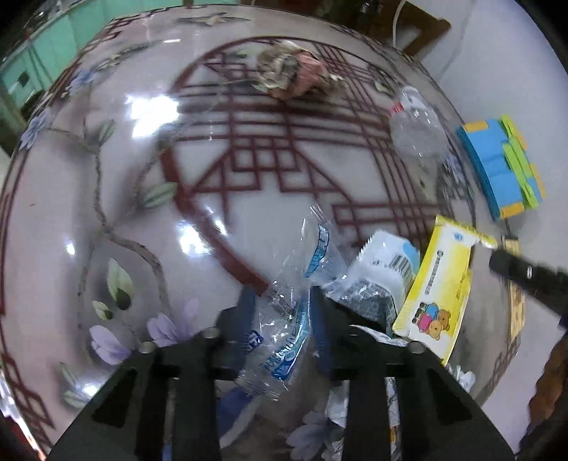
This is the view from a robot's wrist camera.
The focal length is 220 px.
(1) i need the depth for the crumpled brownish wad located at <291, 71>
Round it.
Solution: 15 cm.
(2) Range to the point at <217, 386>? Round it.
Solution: 11 cm.
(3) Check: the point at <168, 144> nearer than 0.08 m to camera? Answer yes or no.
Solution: No.
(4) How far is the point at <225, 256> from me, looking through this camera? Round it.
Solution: 13 cm.
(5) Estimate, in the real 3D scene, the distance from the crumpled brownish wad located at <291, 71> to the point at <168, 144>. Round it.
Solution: 12 cm.
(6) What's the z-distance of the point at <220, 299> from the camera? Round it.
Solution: 12 cm.
